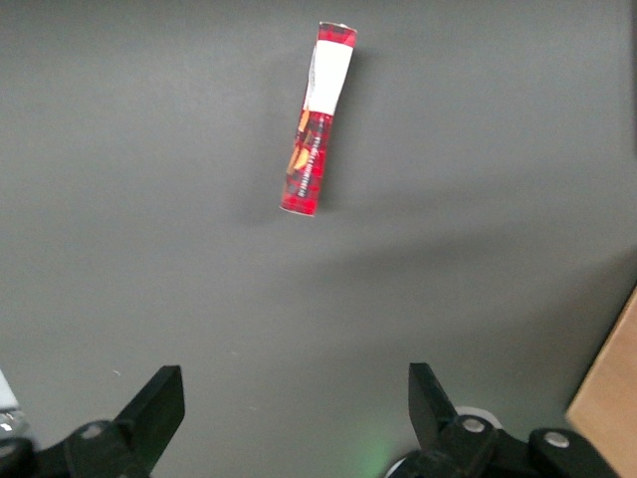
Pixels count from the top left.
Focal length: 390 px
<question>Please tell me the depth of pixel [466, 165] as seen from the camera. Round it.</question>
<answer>About 54 cm</answer>
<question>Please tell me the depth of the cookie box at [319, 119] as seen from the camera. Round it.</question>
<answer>About 43 cm</answer>
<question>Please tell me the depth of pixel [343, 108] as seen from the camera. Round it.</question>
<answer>About 51 cm</answer>
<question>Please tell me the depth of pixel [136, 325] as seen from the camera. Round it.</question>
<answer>About 60 cm</answer>
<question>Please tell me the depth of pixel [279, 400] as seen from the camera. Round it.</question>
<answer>About 65 cm</answer>
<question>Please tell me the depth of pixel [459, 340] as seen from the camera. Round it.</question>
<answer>About 62 cm</answer>
